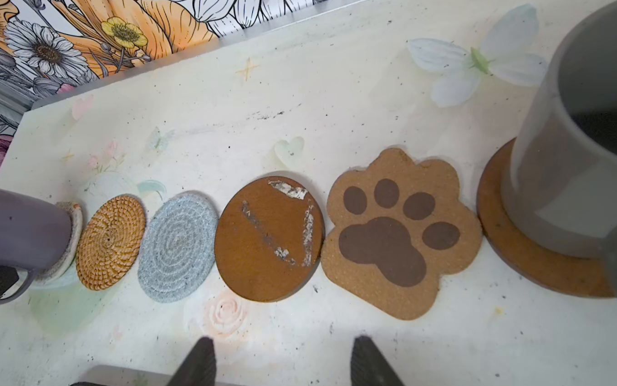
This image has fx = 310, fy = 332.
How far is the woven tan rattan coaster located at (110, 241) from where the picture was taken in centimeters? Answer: The camera sees the woven tan rattan coaster located at (110, 241) at a depth of 35.4 centimetres.
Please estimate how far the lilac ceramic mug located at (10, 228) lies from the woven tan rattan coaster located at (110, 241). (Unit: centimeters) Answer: Between the lilac ceramic mug located at (10, 228) and the woven tan rattan coaster located at (110, 241), the distance is 10.0 centimetres.
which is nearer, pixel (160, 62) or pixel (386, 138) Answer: Measured from the camera, the closer of pixel (160, 62) and pixel (386, 138) is pixel (386, 138).
